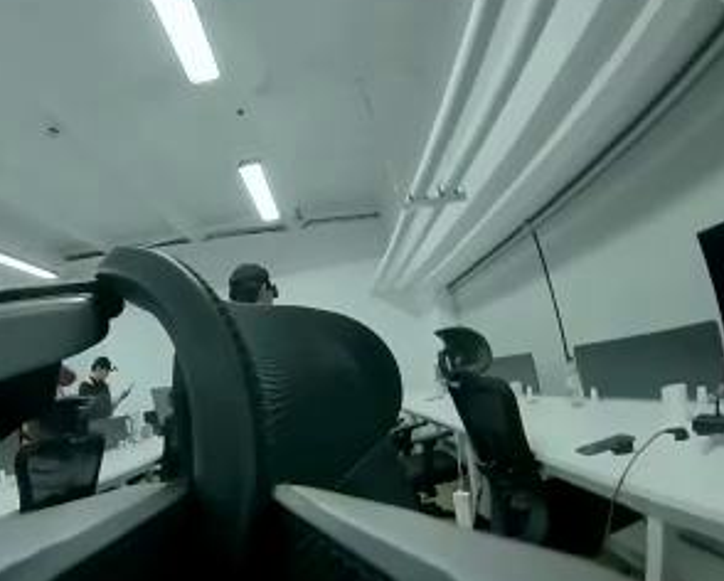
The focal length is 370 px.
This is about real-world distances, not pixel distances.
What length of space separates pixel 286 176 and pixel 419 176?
244.4 cm

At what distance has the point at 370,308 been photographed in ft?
16.23

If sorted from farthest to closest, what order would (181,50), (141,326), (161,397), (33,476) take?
(141,326) → (161,397) → (181,50) → (33,476)

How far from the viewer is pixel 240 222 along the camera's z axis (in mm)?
5025

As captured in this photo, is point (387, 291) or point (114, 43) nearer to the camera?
point (114, 43)

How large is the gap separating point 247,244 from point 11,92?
11.790 feet

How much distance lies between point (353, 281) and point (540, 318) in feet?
9.21

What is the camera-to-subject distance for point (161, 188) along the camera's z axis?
3759mm

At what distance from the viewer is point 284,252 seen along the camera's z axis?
511.8cm

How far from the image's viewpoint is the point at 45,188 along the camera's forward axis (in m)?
3.00

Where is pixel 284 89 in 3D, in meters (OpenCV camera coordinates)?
(-0.533, -1.625, 2.802)

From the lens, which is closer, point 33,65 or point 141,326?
point 33,65

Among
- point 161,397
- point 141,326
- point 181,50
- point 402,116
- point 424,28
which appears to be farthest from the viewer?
point 141,326

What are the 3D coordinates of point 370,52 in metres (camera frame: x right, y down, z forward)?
(0.158, -1.725, 2.592)

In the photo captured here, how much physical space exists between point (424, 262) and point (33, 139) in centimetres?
384.8

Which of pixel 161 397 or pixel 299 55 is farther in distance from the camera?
pixel 161 397

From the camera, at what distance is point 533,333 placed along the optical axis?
2.70 meters

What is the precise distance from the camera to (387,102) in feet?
10.40

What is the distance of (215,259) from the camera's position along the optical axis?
16.540 ft

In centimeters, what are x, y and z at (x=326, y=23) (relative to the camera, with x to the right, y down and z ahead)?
(-12.1, -177.2, 224.9)

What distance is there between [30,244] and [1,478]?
4.56 meters

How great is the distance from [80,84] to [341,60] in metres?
1.97

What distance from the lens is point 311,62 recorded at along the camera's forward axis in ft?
8.45
